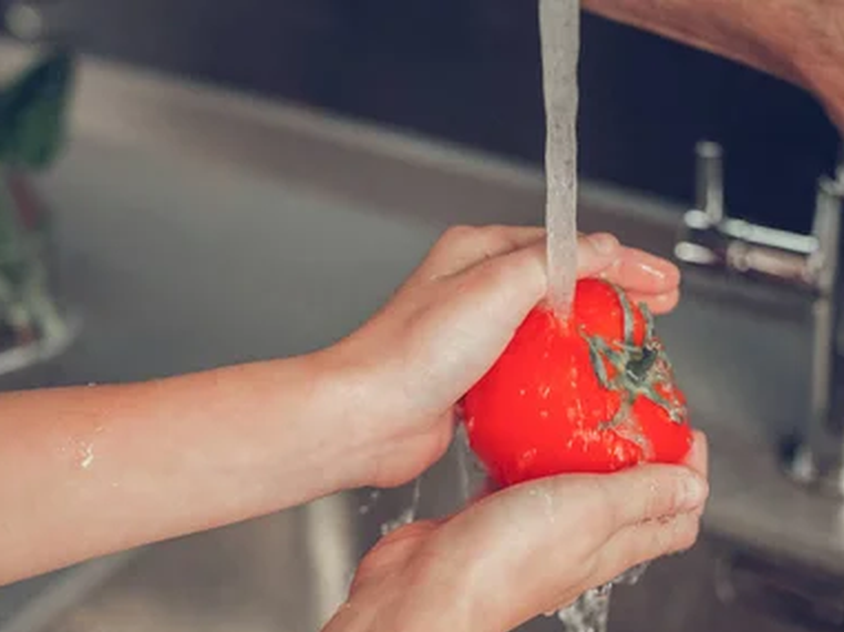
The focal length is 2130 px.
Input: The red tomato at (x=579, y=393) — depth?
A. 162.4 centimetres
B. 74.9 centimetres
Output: B
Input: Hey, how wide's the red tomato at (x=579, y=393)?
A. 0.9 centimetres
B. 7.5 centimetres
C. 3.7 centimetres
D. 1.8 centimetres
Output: B
